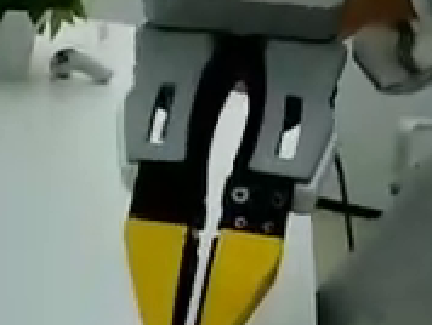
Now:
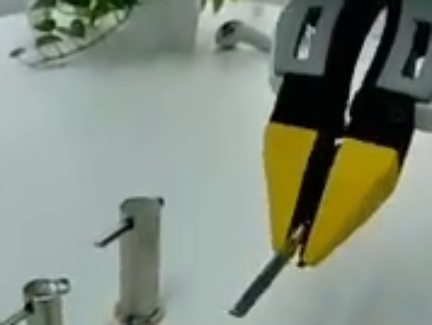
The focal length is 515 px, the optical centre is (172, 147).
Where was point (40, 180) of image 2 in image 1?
out of view
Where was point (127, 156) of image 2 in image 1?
out of view
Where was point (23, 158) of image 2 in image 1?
out of view
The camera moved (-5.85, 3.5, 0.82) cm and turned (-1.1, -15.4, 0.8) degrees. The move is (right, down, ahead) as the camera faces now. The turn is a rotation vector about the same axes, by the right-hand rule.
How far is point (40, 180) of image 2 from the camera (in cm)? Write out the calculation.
Same point in image 1: out of view, so can't triangulate
Estimated depth ~ 40.3 cm
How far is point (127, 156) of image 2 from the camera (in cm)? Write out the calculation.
Same point in image 1: out of view, so can't triangulate
Estimated depth ~ 46.1 cm
